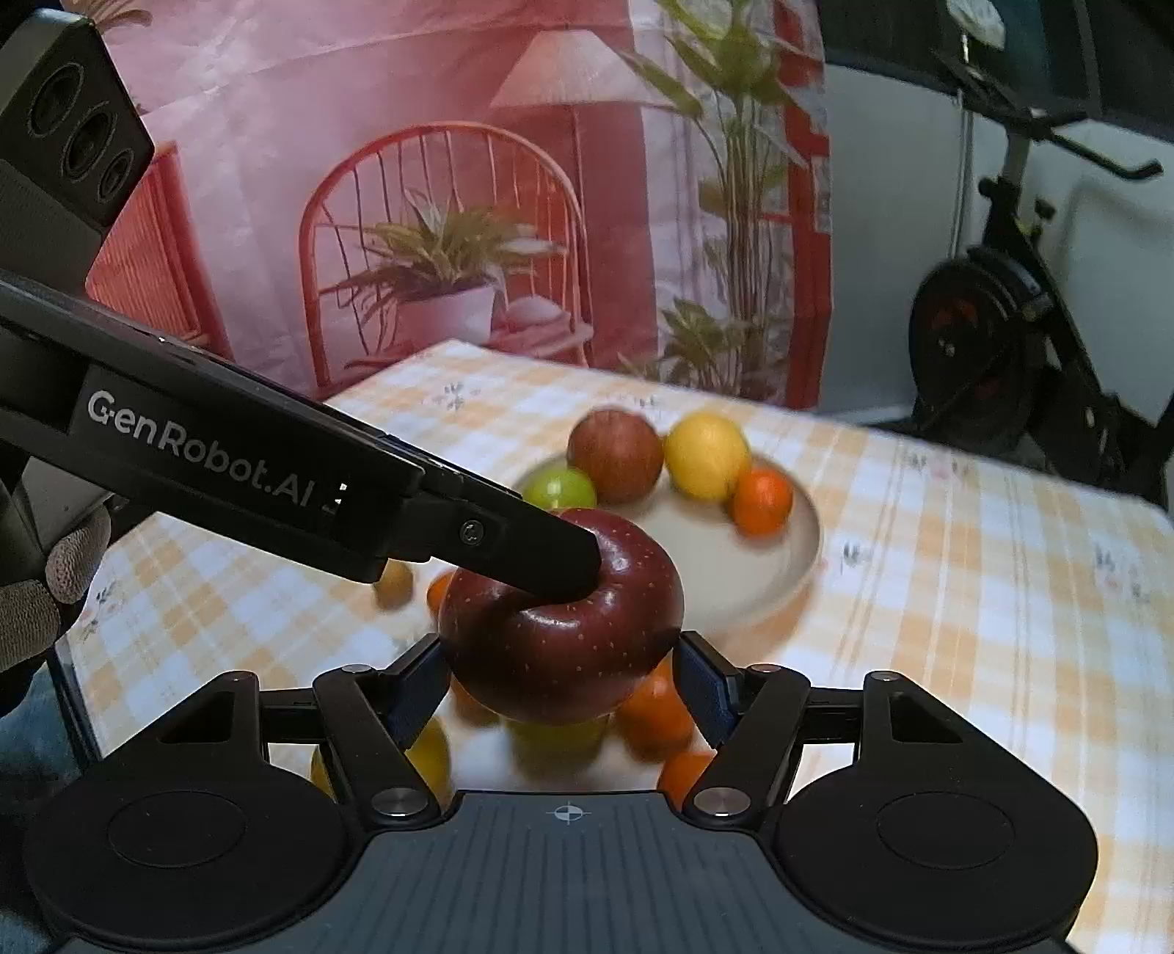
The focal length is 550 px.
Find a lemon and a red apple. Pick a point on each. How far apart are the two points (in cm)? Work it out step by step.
Lemon: at (706, 452), depth ≈ 33.0 cm
Red apple: at (556, 664), depth ≈ 11.4 cm
Difference in the image plane ≈ 11.4 cm
Depth difference = 33.0 − 11.4 = 21.6 cm
Straight-line distance = √(difference in the image plane² + depth difference²) = √(11.4² + 21.6²) = 24.4 cm
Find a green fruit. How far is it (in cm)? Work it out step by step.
Pixel: (556, 488)
Edges: (525, 489), (592, 484)
Apparent size = √((592 − 525)² + (489 − 484)²) = 67 px
Actual size ≈ 3.9 cm
Distance = focal length × actual size ÷ apparent size = 550 × 3.9 ÷ 67 = 32.0 cm
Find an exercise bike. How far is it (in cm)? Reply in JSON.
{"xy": [988, 312], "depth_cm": 88.1}
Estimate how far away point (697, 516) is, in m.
0.34
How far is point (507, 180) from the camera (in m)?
0.66
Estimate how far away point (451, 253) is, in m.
0.69
